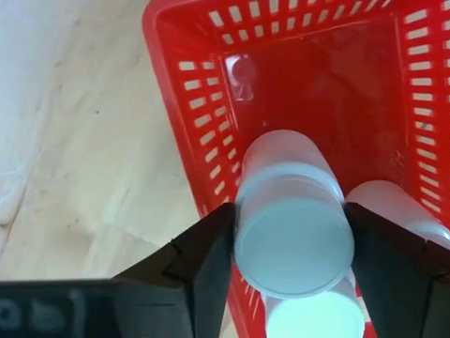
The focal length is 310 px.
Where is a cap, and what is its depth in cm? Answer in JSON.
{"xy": [249, 211], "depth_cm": 9.3}
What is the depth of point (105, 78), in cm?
15.4
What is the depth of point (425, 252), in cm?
6.8
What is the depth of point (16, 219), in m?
0.177
